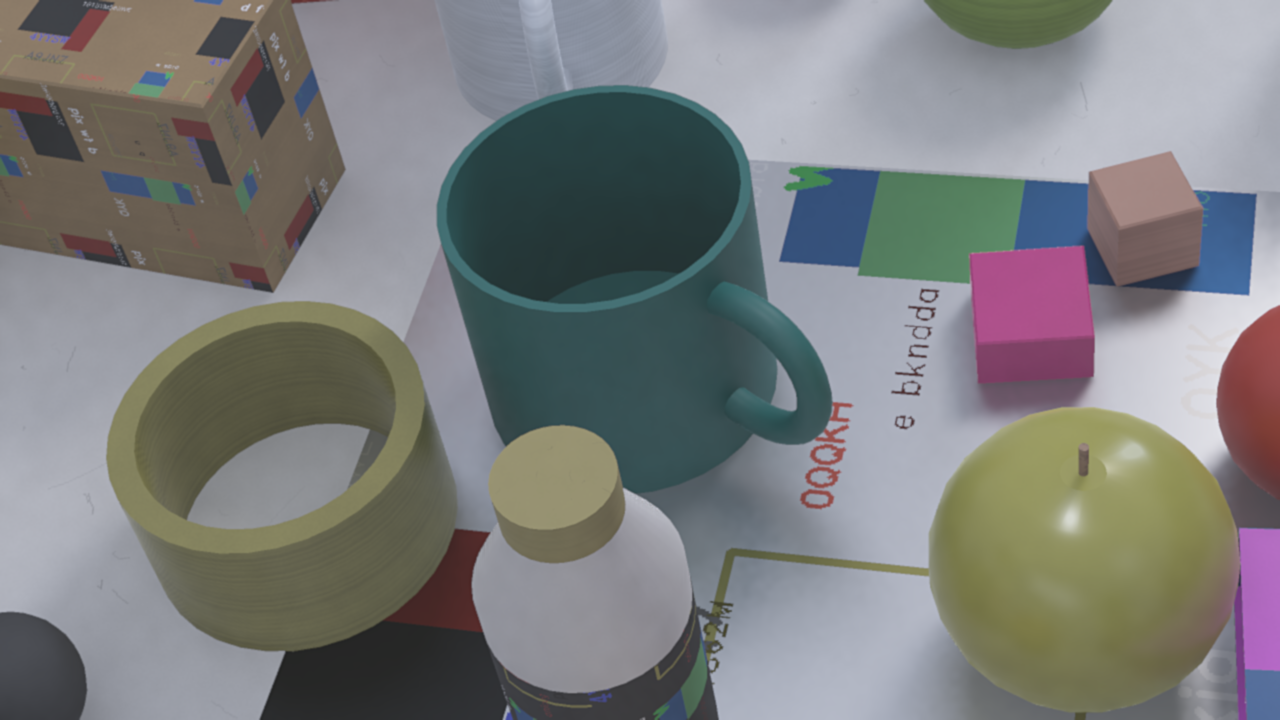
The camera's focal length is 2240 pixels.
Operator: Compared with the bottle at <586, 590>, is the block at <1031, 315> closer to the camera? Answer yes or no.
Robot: no
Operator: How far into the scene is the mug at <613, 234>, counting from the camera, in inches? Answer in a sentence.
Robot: In camera coordinates, the mug at <613, 234> has a depth of 27.7 inches.
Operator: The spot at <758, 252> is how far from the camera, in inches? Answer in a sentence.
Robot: From where the picture was taken, the spot at <758, 252> is about 25.3 inches away.
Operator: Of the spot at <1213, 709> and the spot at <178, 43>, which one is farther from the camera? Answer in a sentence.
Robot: Looking at the spot at <178, 43> and the spot at <1213, 709>, the one further back is the spot at <178, 43>.
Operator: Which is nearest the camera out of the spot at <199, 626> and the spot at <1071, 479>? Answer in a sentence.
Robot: Comparing how far the spot at <199, 626> and the spot at <1071, 479> are from the camera, the nearer is the spot at <1071, 479>.
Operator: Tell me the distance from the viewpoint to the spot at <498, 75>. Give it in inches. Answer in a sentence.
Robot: The range from the camera to the spot at <498, 75> is 29.9 inches.
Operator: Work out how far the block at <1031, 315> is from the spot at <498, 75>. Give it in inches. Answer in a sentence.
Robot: The block at <1031, 315> and the spot at <498, 75> sit about 8.2 inches from each other.
